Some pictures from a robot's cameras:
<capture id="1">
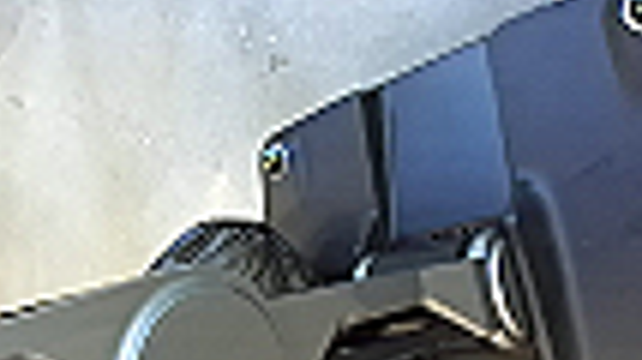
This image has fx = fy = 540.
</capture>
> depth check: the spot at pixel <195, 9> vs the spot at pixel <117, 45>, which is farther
Probably the spot at pixel <117, 45>.
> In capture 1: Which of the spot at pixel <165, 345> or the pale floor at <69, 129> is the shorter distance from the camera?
That would be the spot at pixel <165, 345>.
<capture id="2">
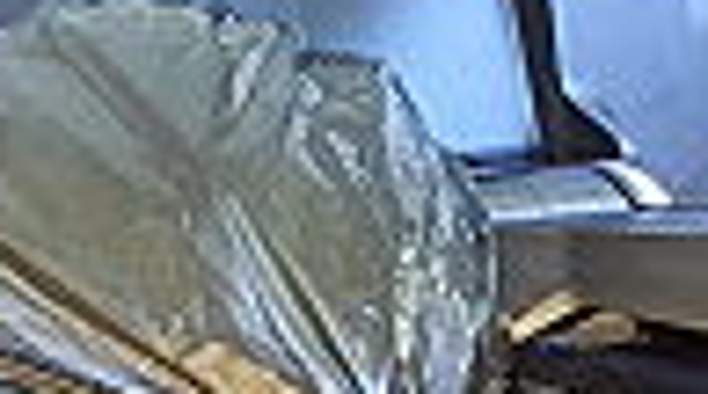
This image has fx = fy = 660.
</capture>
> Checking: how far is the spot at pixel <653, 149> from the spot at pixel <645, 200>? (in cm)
Close to 14cm.
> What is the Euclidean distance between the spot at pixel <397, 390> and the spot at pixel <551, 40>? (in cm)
About 43cm, straight-line.
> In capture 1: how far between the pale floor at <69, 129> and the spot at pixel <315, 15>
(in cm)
approx 119cm
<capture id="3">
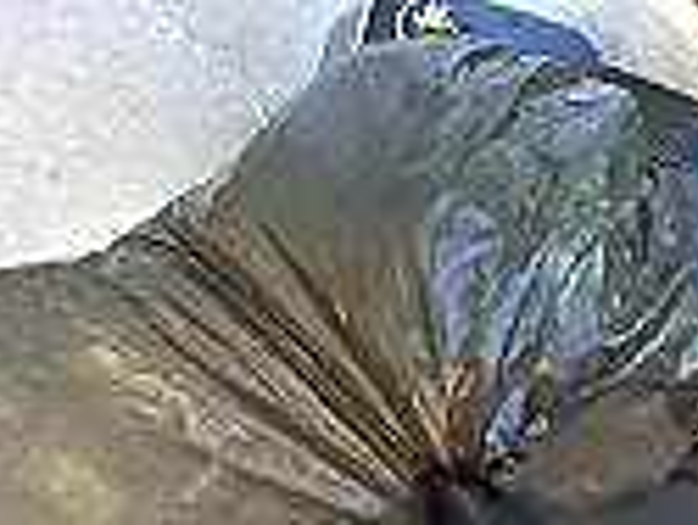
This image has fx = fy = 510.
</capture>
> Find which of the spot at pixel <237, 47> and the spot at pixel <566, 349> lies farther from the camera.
The spot at pixel <237, 47> is further.
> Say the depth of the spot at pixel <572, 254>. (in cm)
Estimated at 13cm.
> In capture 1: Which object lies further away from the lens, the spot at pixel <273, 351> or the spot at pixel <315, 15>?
The spot at pixel <315, 15>, it's more distant.
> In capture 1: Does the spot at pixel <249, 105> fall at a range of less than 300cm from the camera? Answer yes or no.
Yes.
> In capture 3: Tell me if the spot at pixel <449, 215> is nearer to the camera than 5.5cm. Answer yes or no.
No.
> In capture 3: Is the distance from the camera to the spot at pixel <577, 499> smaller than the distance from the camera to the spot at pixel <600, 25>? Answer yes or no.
Yes.
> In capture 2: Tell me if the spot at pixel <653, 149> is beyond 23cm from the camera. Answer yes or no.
Yes.
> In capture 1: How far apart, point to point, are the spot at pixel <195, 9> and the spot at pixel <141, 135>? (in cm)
Straight line: 42cm.
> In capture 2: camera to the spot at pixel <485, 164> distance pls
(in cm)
50cm from the camera.
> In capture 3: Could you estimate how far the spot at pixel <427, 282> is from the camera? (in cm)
Somewhere near 12cm.
